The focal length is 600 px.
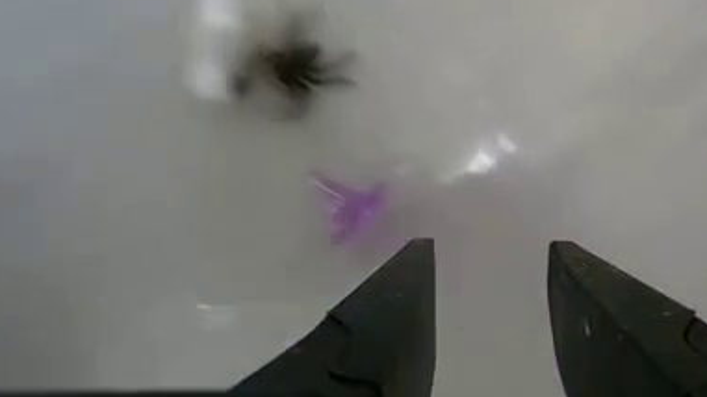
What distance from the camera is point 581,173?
188 millimetres

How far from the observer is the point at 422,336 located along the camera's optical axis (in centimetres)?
8.1

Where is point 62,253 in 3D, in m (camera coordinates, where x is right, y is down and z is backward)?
(-0.084, 0.016, -0.190)

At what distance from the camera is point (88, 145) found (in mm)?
187

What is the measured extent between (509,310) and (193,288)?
9.8 cm

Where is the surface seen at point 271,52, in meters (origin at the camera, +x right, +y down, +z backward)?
(-0.024, -0.044, -0.184)

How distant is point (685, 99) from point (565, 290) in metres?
0.132

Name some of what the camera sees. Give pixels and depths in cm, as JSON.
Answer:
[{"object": "black spider", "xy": [292, 64], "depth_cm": 18.4}]

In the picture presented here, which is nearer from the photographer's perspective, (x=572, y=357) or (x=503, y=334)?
(x=572, y=357)

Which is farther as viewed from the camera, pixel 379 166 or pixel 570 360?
pixel 379 166

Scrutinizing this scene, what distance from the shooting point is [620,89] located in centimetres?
18.5

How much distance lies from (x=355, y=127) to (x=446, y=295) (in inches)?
2.38

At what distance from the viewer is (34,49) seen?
7.27 inches

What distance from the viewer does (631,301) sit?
7.6 centimetres

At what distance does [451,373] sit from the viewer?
193 millimetres

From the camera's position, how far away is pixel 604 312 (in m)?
0.075

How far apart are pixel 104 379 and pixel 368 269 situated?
0.275ft
